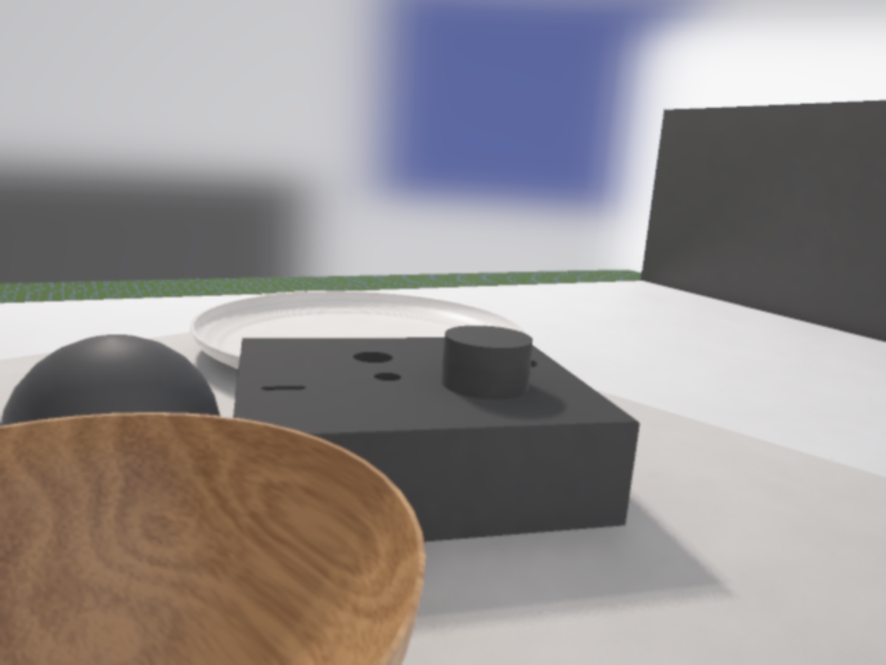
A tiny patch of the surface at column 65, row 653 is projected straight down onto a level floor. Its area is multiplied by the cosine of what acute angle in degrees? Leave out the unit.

41

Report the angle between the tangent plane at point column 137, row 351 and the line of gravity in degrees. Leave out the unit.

69

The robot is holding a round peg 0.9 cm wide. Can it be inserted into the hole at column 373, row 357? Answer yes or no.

yes

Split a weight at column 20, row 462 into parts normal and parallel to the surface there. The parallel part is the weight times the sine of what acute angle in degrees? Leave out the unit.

73

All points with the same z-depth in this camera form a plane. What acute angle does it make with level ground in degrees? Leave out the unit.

76

